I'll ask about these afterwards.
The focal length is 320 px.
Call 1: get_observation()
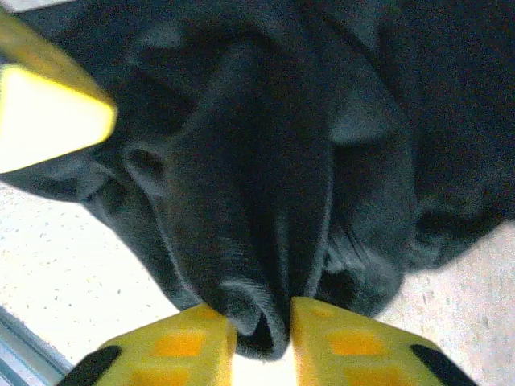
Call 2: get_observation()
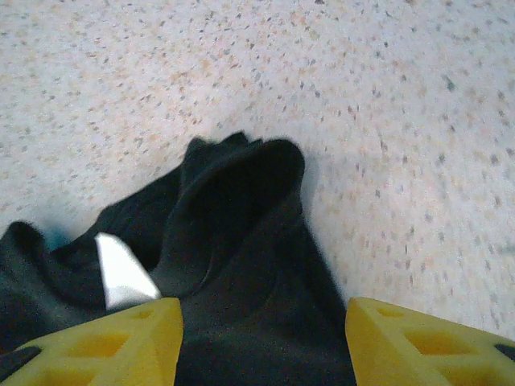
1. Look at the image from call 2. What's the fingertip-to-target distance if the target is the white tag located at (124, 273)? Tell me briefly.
The white tag located at (124, 273) is 7.3 cm away.
